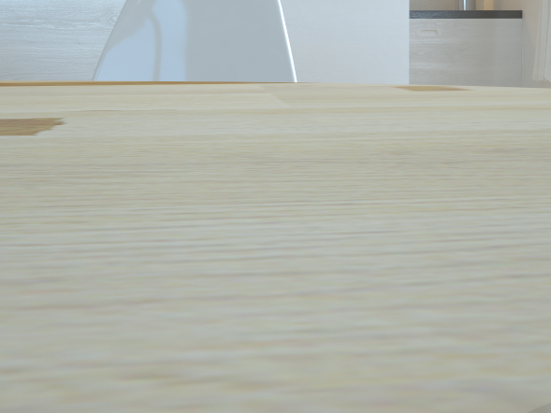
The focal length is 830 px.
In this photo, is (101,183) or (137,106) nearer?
(101,183)

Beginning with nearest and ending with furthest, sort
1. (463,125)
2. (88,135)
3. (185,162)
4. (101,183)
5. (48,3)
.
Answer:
1. (101,183)
2. (185,162)
3. (88,135)
4. (463,125)
5. (48,3)

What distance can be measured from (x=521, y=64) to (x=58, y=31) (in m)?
2.66

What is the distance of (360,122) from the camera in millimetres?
395

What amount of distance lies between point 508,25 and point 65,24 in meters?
2.59

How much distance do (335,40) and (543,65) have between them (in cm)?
177

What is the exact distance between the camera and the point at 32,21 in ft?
6.97

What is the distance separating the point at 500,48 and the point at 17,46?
8.70 feet

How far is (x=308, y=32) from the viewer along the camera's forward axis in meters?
2.19

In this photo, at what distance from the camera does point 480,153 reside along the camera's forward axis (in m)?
0.28

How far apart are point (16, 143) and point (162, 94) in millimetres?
339

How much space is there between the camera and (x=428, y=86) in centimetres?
76

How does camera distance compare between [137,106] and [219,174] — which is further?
[137,106]

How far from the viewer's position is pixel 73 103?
1.85 ft

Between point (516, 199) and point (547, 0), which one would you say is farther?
point (547, 0)

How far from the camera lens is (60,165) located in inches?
10.2

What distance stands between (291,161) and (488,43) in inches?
158

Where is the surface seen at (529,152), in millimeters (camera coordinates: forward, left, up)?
(277, -86, 18)

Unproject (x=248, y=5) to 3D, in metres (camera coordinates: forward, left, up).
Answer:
(1.38, 0.05, 0.34)

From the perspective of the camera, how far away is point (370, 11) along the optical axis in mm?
2189

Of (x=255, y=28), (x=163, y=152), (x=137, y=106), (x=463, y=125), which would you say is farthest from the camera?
(x=255, y=28)

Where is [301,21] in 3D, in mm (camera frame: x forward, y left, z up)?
(2179, -69, 496)

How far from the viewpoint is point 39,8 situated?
212cm
